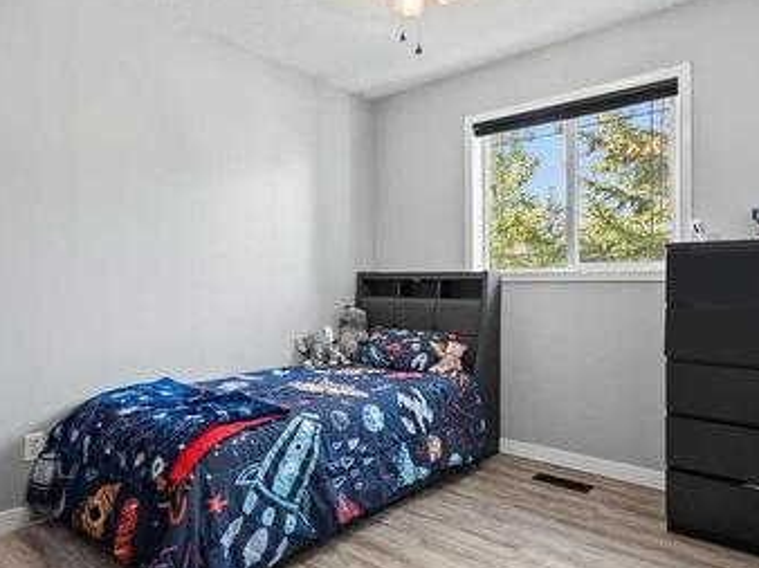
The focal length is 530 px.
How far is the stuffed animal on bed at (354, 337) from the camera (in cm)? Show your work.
Opposite edges: (351, 304), (351, 362)
True size ≈ 39.7 cm
Size in pixels = 362 - 304 = 58 px
Distance = focal length · true size / size in pixels = 530 · 39.7 / 58 = 362.8 cm
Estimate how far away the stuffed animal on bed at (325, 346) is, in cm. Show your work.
Opposite edges: (297, 361), (350, 361)
True size ≈ 33.9 cm
Size in pixels = 350 - 297 = 53 px
Distance = focal length · true size / size in pixels = 530 · 33.9 / 53 = 339.0 cm
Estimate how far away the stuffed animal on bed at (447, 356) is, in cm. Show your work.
Opposite edges: (429, 368), (463, 367)
True size ≈ 20.4 cm
Size in pixels = √((463 - 429)² + (368 - 367)²) = 34 px
Distance = focal length · true size / size in pixels = 530 · 20.4 / 34 = 318.0 cm
